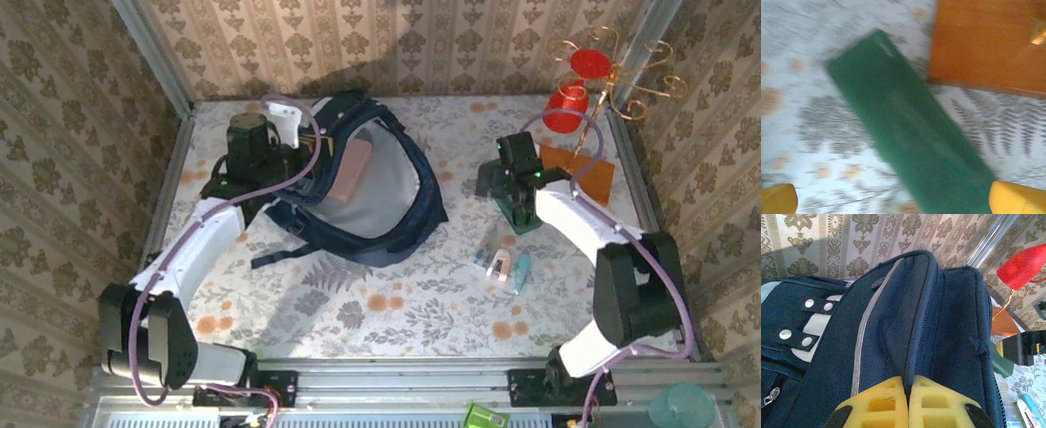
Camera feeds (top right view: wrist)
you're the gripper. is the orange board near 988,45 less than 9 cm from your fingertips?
no
